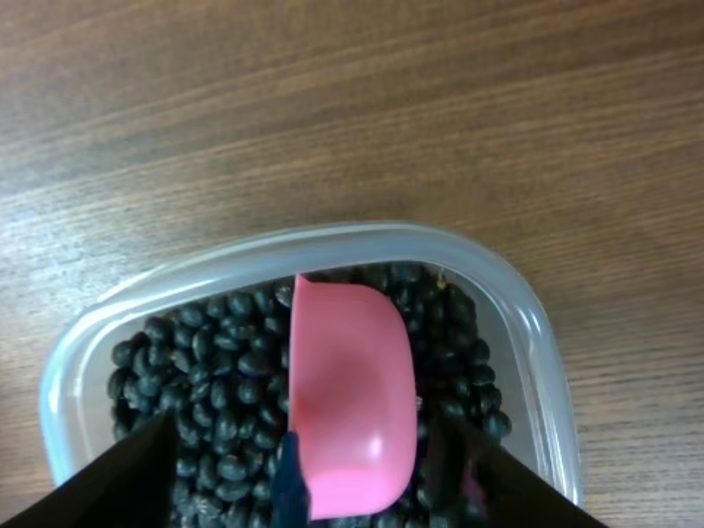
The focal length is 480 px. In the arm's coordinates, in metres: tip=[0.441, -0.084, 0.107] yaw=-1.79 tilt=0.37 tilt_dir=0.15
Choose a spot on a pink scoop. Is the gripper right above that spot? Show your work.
Pink scoop: pixel (352, 387)
Going straight down, the gripper lands at: (325, 389)
Error right in the picture ≈ 0.006 m
Error up in the picture ≈ -0.001 m
Picture right, in the arm's axes = (cos(yaw), sin(yaw)) = (cos(-1.79), sin(-1.79)) = (-0.217, -0.976)
Picture up, in the arm's axes = (-sin(yaw), cos(yaw)) = (0.976, -0.217)
Move = error right * picture right + error up * picture up = 0.006 * (-0.217, -0.976) + (-0.001) * (0.976, -0.217) = (-0.002, -0.006) m
Target = tip + move = (0.441, -0.084) + (-0.002, -0.006) = (0.439, -0.090) m
Distance to move = sqrt((-0.002)^2 + (-0.006)^2) = 0.006 m
Lined up (within 0.02 m)? 0.006 < 0.02, so yes
